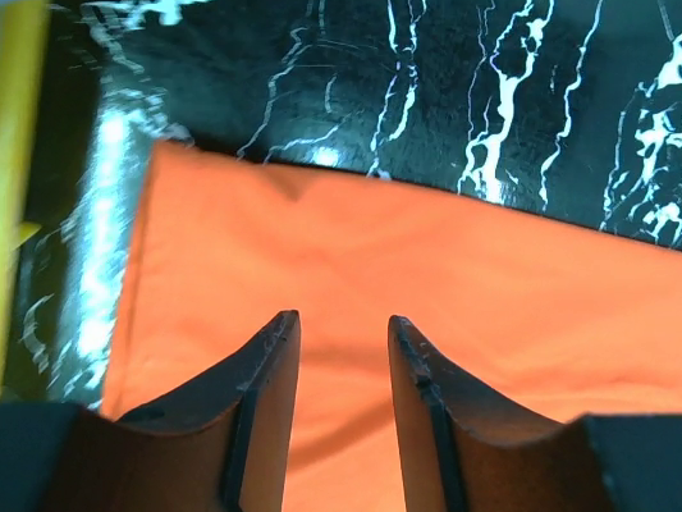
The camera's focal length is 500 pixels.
Prompt: Which way, and how far, should the hand shift sideways to be centered on the cloth near [573, 319]? Answer in a sentence.
Response: The sideways correction needed to align the end effector with the cloth near [573, 319] is 13.8 cm to the right.

Prompt: What is the forward (approach-axis) distance from the jaw tips to the cloth near [573, 319]? Answer in a sentence.
Response: The axial distance from the jaws to the cloth near [573, 319] is 8.8 cm.

